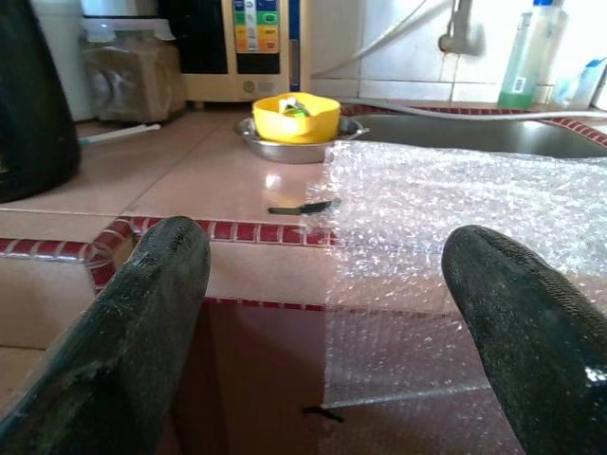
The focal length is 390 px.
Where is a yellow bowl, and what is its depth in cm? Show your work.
Position in the image: (275, 127)
Opposite edges: (254, 118), (339, 118)
Size in the image = 339 - 254 = 85 px
Physical size: about 10.1 cm
Depth = focal length * physical size / size in the image = 390 * 10.1 / 85 = 46.3 cm
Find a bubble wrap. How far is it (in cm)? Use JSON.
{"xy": [405, 381], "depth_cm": 39.5}
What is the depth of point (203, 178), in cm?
41.4
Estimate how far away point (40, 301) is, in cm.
31.7
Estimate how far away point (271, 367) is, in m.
0.432
